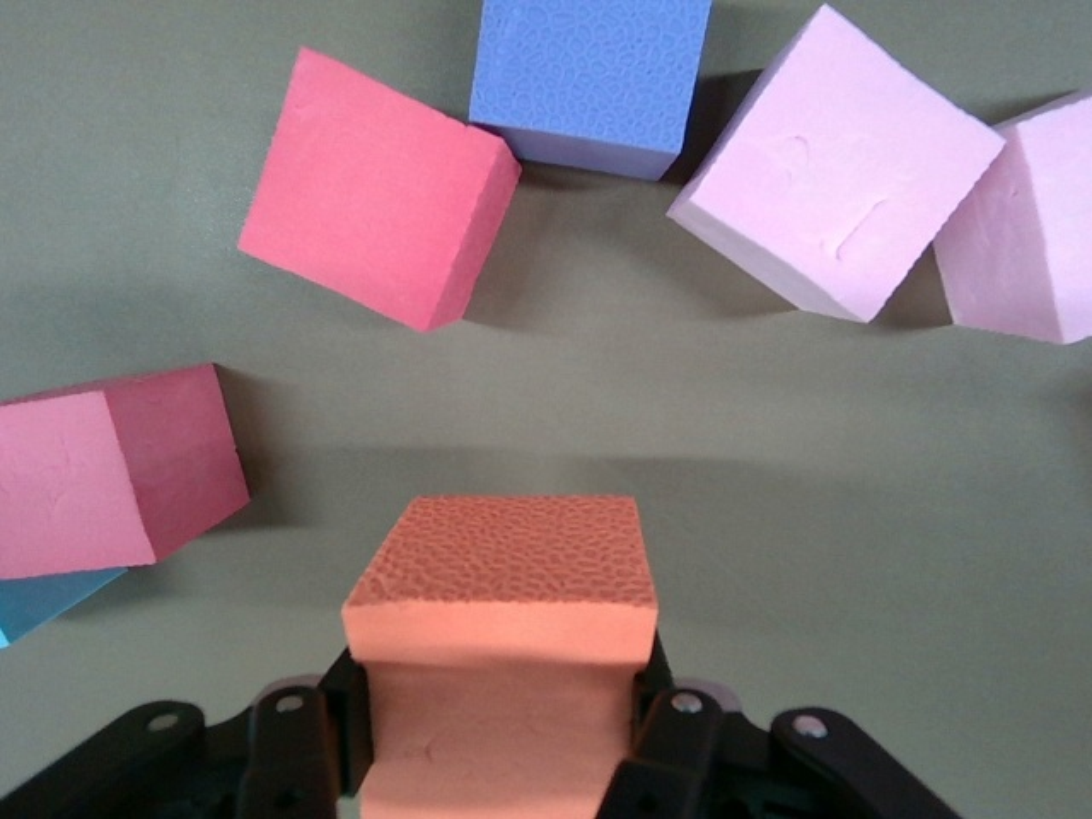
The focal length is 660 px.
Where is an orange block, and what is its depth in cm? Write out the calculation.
Position in the image: (499, 618)
Edges: (355, 657), (647, 657)
Size in the image = 647 - 355 = 292 px
Physical size ≈ 5.8 cm
Distance from the camera = focal length * physical size / size in the image = 660 * 5.8 / 292 = 13.1 cm
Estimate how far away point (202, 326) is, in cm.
26.1
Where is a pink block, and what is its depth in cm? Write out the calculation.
Position in the image: (381, 200)
Edges: (334, 288), (417, 103)
Size in the image = sqrt((417 - 334)^2 + (288 - 103)^2) = 203 px
Physical size ≈ 5.7 cm
Distance from the camera = focal length * physical size / size in the image = 660 * 5.7 / 203 = 18.5 cm
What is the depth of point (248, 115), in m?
0.243
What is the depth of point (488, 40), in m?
0.177
